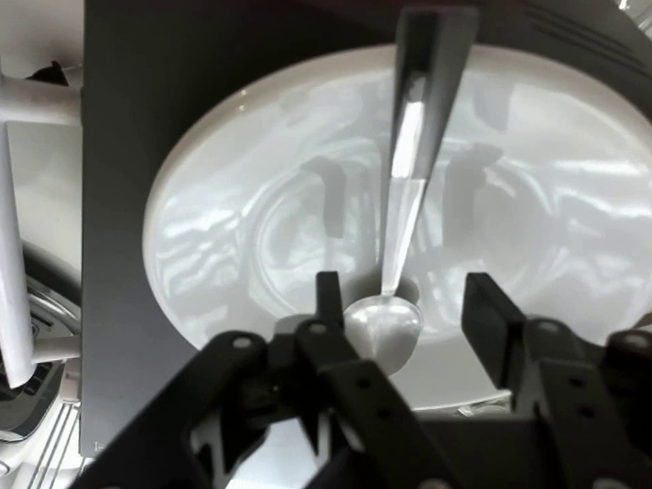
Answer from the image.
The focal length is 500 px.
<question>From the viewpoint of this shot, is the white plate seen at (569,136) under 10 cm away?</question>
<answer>No.</answer>
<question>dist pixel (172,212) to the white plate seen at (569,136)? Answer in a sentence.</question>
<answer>The vector from pixel (172,212) to the white plate seen at (569,136) has a length of 11.3 cm.</answer>
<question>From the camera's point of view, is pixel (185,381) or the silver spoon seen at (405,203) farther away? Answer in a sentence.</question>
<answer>Of the silver spoon seen at (405,203) and pixel (185,381), the one with the larger depth is the silver spoon seen at (405,203).</answer>
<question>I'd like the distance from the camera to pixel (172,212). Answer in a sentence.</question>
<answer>Pixel (172,212) has a depth from the camera of 14.7 cm.</answer>
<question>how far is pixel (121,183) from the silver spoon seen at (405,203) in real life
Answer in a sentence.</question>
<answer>Pixel (121,183) lies at a distance from the silver spoon seen at (405,203) of about 9.3 cm.</answer>
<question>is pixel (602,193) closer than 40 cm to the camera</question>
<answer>Yes.</answer>
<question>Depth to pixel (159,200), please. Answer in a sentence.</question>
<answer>In this image, the depth of pixel (159,200) is roughly 14.3 cm.</answer>
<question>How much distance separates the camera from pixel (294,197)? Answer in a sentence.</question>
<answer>From the viewpoint of this photo, pixel (294,197) is 15.7 cm away.</answer>
